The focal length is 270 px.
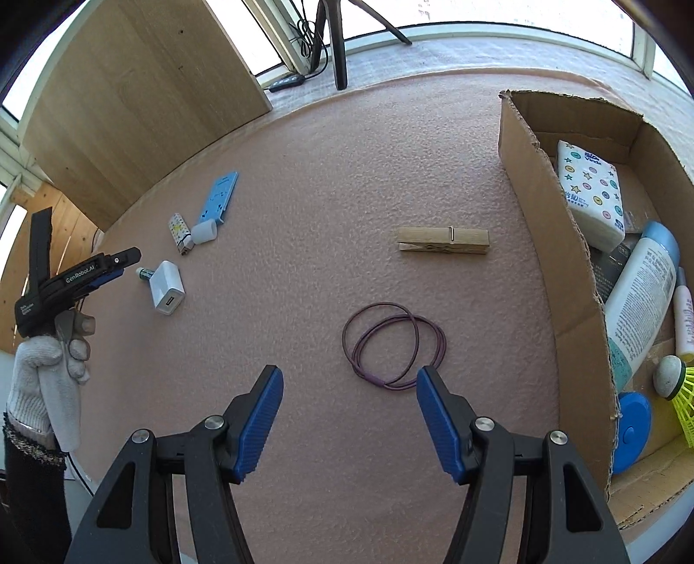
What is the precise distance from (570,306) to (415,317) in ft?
0.296

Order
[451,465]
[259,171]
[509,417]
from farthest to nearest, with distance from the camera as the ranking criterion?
1. [259,171]
2. [509,417]
3. [451,465]

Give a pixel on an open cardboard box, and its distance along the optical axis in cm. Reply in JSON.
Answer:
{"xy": [541, 208], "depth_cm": 11.6}

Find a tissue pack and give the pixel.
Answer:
(591, 195)

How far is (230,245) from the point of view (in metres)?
0.235

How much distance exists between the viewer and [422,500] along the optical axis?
0.122m

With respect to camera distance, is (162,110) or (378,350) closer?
(378,350)

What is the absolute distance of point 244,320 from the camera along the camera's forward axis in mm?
201

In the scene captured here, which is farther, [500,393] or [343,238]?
[343,238]

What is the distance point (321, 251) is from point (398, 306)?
7.3 centimetres

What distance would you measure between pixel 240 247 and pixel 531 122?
0.268m

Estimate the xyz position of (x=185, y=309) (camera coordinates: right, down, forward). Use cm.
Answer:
(-16.2, 0.8, 23.3)

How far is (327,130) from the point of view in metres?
0.247

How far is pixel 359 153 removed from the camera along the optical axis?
0.218m

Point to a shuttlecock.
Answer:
(676, 390)

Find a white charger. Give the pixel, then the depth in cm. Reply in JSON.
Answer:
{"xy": [168, 293], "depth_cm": 22.2}

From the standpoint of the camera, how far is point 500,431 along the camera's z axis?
0.220ft

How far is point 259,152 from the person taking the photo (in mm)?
276

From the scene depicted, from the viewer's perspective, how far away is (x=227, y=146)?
12.43 inches

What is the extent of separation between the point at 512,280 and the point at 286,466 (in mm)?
192

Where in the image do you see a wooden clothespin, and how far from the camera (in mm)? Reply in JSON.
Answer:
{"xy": [443, 240], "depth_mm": 156}

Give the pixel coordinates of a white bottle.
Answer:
[641, 295]

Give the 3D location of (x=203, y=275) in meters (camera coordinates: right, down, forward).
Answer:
(-0.143, -0.026, 0.237)
